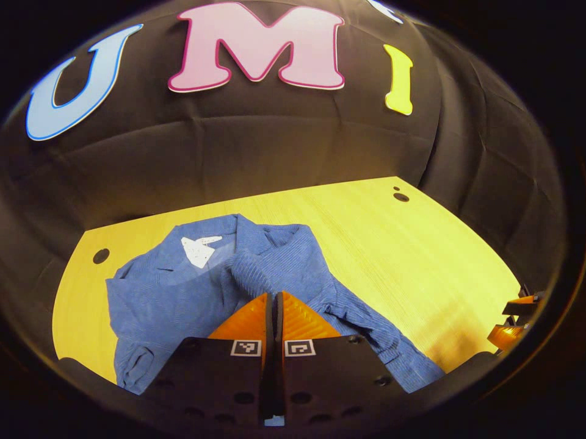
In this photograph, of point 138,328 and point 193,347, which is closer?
point 193,347

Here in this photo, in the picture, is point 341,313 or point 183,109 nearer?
point 341,313

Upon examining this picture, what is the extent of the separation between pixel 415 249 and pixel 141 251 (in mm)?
629

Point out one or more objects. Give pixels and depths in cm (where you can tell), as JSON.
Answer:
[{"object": "shirt", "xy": [157, 298], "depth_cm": 23.5}, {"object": "ribbed sleeve", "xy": [251, 274]}, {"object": "white label", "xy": [199, 249], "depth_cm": 35.1}]

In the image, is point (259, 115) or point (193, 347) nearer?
point (193, 347)

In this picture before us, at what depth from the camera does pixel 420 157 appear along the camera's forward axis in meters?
0.656

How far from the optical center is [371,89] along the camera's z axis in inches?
14.63

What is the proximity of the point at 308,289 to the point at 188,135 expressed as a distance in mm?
394

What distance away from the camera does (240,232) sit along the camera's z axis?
0.376 meters

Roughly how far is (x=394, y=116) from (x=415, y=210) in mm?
328

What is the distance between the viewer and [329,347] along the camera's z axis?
2.67 inches

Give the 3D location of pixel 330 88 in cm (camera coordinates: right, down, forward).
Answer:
(9.5, -33.7, 34.2)

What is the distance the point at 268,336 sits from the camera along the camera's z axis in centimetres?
8.3

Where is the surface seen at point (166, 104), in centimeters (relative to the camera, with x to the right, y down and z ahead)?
(-22.7, -25.0, 24.6)

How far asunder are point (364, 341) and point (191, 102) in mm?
435

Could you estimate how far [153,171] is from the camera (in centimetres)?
34.5

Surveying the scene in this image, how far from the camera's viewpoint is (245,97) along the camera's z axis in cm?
30.6

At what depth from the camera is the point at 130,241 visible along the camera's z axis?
1.218 ft
